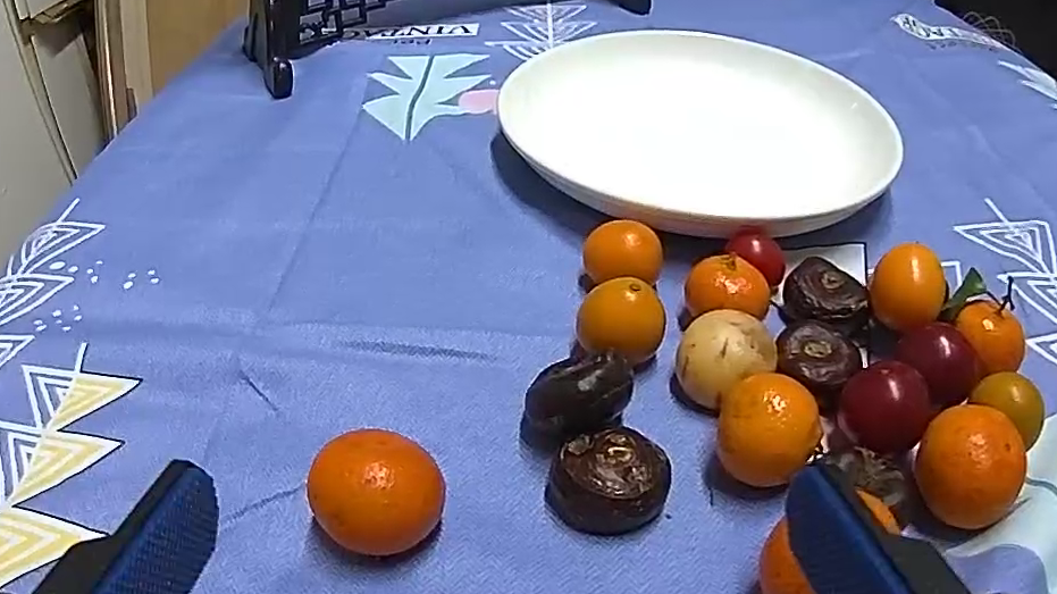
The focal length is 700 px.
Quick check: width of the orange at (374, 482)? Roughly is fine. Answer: That'd be about 4 cm.
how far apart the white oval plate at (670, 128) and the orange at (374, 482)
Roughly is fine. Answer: Close to 33 cm.
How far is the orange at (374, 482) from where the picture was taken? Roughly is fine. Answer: 21 cm.
